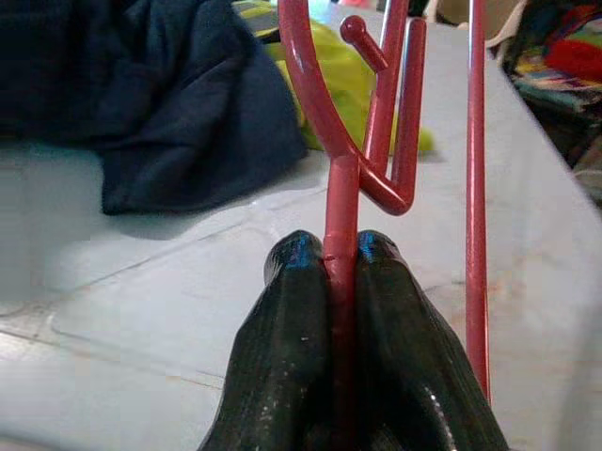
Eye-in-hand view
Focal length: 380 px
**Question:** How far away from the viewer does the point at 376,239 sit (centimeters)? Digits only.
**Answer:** 8.5

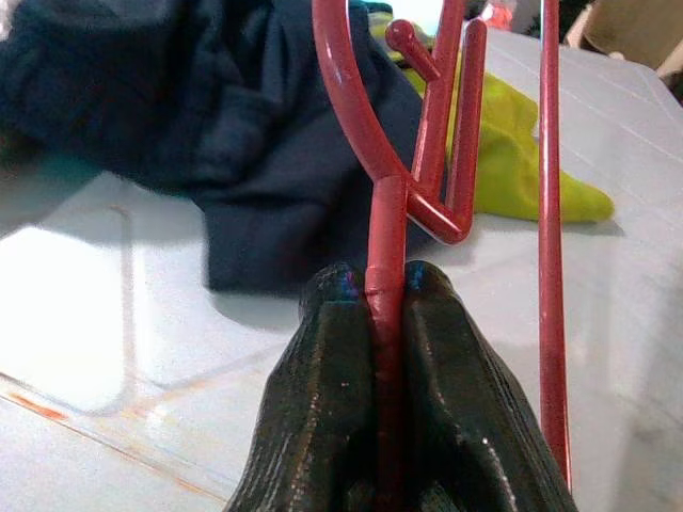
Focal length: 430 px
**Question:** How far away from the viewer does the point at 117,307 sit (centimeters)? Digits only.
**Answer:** 15.9

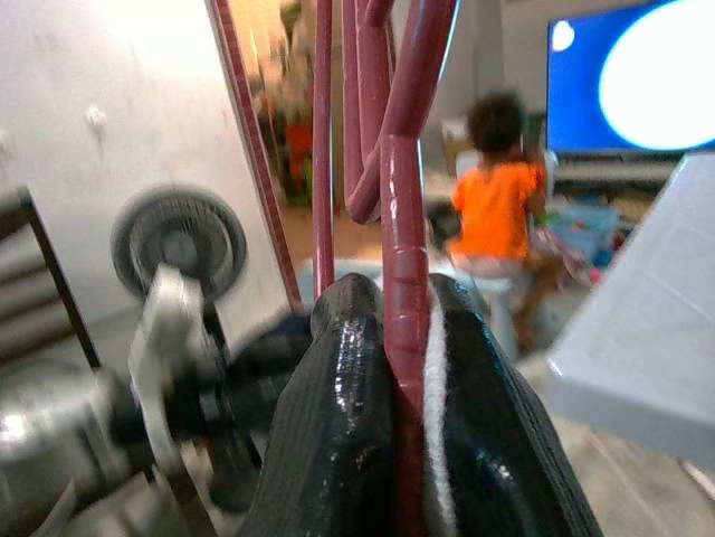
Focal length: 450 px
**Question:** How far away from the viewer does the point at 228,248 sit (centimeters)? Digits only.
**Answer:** 95.6

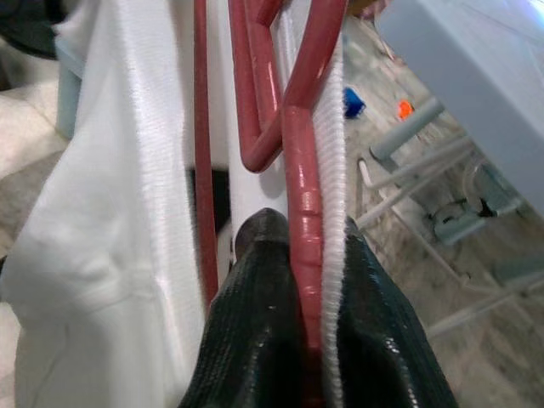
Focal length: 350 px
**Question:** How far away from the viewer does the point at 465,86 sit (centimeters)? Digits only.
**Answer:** 28.4

